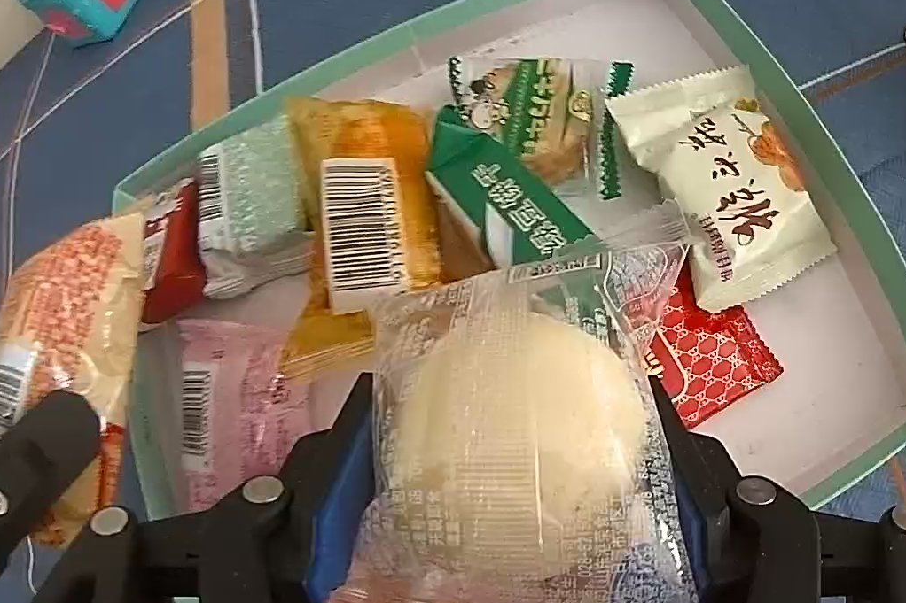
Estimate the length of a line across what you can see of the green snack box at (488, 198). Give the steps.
True size ≈ 2.5 cm
Endpoints: (461, 225), (522, 166)
Apparent size = √((522 − 461)² + (225 − 166)²) = 85 px
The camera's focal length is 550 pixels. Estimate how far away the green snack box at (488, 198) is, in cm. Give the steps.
Depth = focal length × true size ÷ apparent size = 550 × 2.5 ÷ 85 = 16.2 cm
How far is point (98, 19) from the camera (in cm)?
29.8
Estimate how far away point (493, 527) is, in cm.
7.8
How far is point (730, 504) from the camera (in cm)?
7.3
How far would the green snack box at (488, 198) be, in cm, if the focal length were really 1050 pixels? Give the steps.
Depth = focal length × true size ÷ apparent size = 1050 × 2.5 ÷ 85 = 30.9 cm
